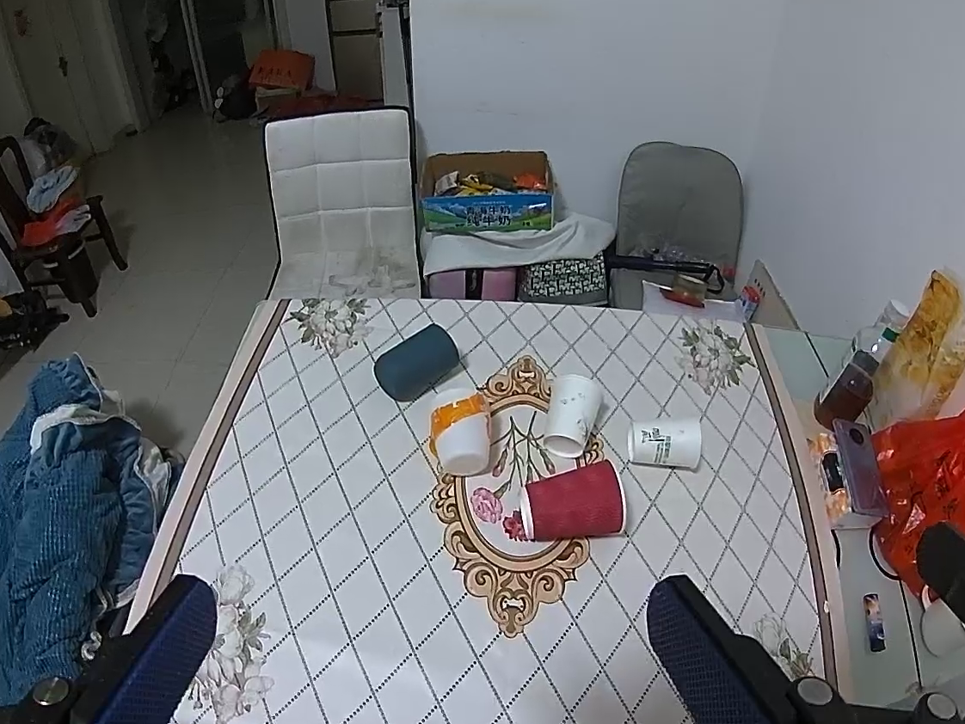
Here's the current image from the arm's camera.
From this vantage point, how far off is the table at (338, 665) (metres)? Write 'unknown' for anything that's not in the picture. The distance from the camera to the table at (338, 665) comes out to 0.513 meters.
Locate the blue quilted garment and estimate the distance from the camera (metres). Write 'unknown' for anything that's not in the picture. (12, 527), 0.893 meters
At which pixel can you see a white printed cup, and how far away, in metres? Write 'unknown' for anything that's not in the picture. (664, 443), 0.610 meters
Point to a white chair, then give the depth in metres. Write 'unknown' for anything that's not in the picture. (338, 201), 1.356 meters
